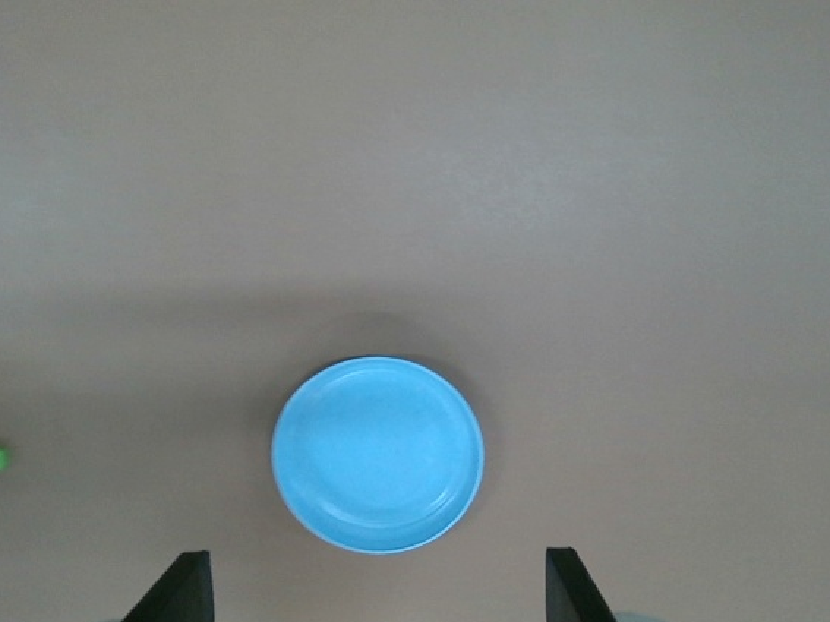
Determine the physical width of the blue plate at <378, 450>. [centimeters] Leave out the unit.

19.7

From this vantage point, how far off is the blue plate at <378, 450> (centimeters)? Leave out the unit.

55.3

